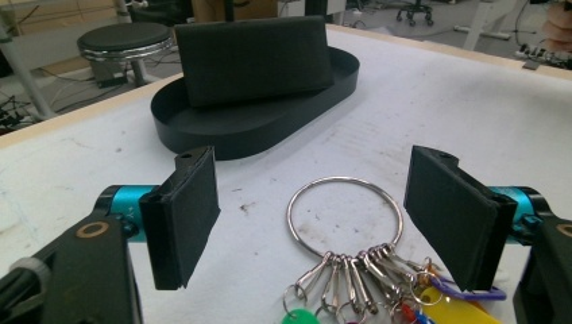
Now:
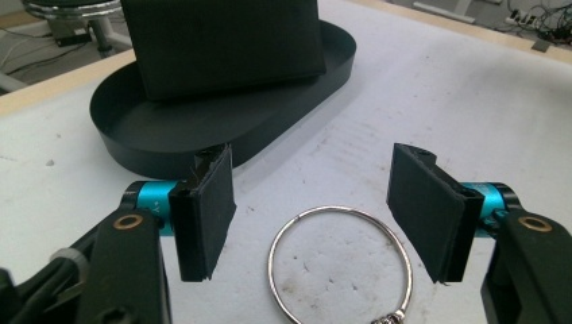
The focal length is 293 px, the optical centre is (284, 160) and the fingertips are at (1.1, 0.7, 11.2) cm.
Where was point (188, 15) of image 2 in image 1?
[224, 41]
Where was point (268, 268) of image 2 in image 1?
[287, 216]
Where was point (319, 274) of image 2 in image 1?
[327, 222]
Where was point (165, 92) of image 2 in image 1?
[205, 100]
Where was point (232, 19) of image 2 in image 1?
[258, 44]
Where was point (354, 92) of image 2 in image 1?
[358, 100]
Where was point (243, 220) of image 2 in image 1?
[267, 187]
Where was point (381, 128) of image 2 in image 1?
[381, 125]
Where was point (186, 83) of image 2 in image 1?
[221, 93]
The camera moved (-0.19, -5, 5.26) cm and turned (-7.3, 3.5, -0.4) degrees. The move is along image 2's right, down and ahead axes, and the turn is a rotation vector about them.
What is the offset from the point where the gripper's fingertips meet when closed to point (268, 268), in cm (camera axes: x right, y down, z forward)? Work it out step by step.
In image 1: (287, 216)
Lens distortion: small
With the camera's turn undone = (287, 216) rotated by (7.3, -3.5, 0.4) degrees = (269, 178)
Parallax in y = 178 - 268 = -90 px
Pixels from centre = 178 - 160 = 18 px
Depth = (focal length × move down - pixels from centre × move ahead) / parallax = (293 × (-5) - 18 × 5.26) / (-90) = (-1465 - 94.68) / (-90) = -1559.68 / (-90) = 17.3 cm
Right of the camera = (x - centre x) × depth / focal length = (268 - 284) × 17.3 / 293 = -0.9 cm
Down from the camera = (y - centre y) × depth / focal length = (268 - 160) × 17.3 / 293 = 6.4 cm
From the fingertips = (right, down, depth) - fingertips = (-0.9, 6.4, 17.3) - (1.1, 0.7, 11.2) = (-2.0, 5.7, 6.1) cm
If I closed now, would that point be between the fingertips? no
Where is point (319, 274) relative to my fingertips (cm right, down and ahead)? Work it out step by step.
In image 1: (327, 222)
Lens distortion: small
With the camera's turn undone = (327, 222) rotated by (7.3, -3.5, 0.4) degrees = (308, 184)
Parallax in y = 184 - 274 = -90 px
Pixels from centre = 184 - 160 = 24 px
Depth = (focal length × move down - pixels from centre × move ahead) / parallax = (293 × (-5) - 24 × 5.26) / (-90) = (-1465 - 126.24) / (-90) = -1591.24 / (-90) = 17.7 cm
Right of the camera = (x - centre x) × depth / focal length = (319 - 284) × 17.7 / 293 = 2.1 cm
Down from the camera = (y - centre y) × depth / focal length = (274 - 160) × 17.7 / 293 = 6.9 cm
From the fingertips = (right, down, depth) - fingertips = (2.1, 6.9, 17.7) - (1.1, 0.7, 11.2) = (1.0, 6.2, 6.5) cm
If I closed now, would that point be between the fingertips? no
